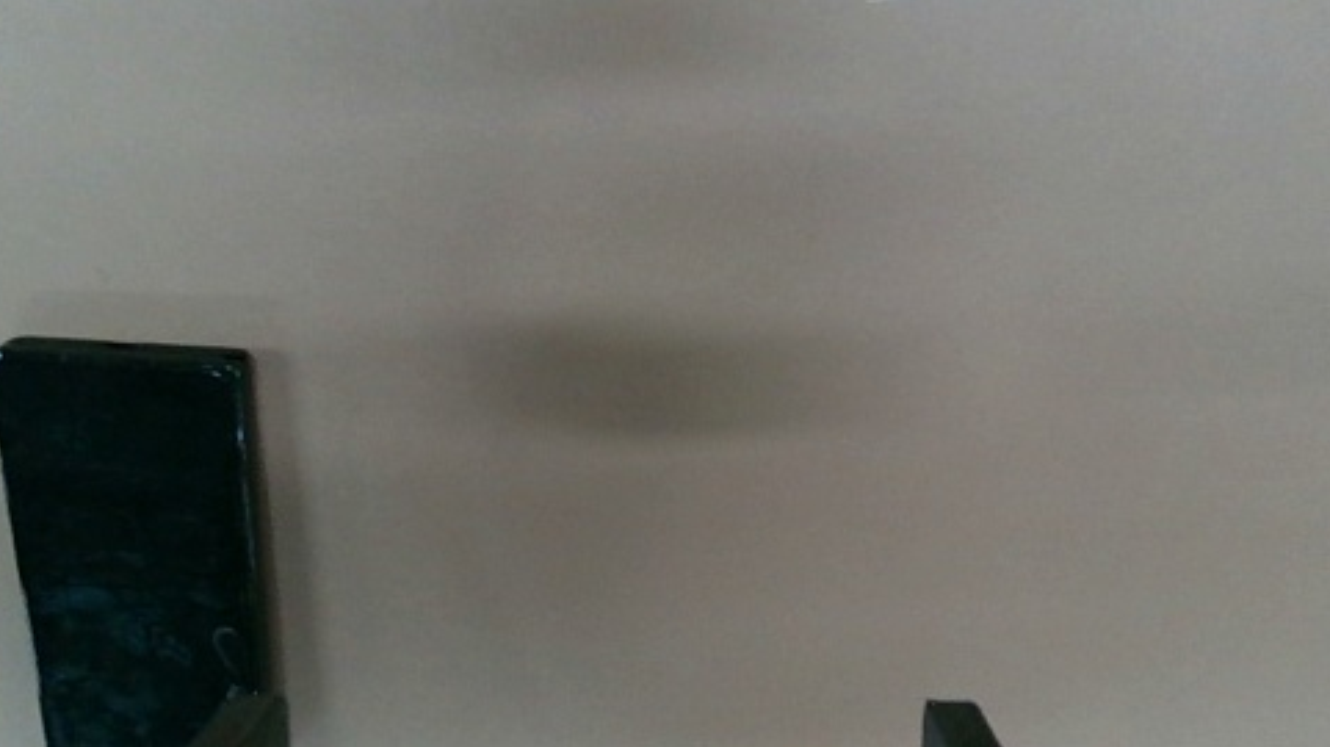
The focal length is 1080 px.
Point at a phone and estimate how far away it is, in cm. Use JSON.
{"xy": [123, 438], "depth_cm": 30.6}
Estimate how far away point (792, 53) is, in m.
0.280
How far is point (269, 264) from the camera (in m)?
0.299
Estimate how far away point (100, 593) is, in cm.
32.5
